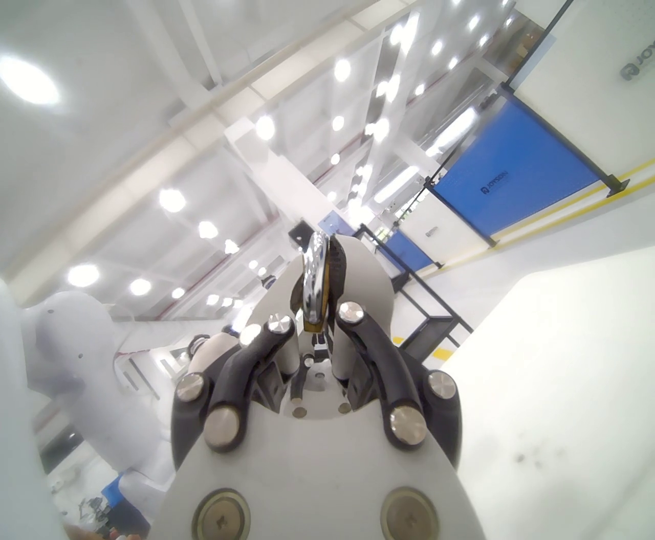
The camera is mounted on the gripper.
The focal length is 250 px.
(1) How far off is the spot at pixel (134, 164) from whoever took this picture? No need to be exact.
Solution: The distance between the lens and the spot at pixel (134, 164) is 10 feet.
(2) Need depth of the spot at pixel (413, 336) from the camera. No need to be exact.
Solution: From the lens, the spot at pixel (413, 336) is about 5 feet away.
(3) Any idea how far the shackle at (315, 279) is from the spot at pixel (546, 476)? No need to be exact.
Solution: The distance from the shackle at (315, 279) to the spot at pixel (546, 476) is 1 foot.
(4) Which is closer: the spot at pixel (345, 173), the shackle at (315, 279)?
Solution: Of the spot at pixel (345, 173) and the shackle at (315, 279), the shallower in depth is the shackle at (315, 279).
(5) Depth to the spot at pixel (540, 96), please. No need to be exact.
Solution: Measured from the camera, the spot at pixel (540, 96) is 5 feet away.
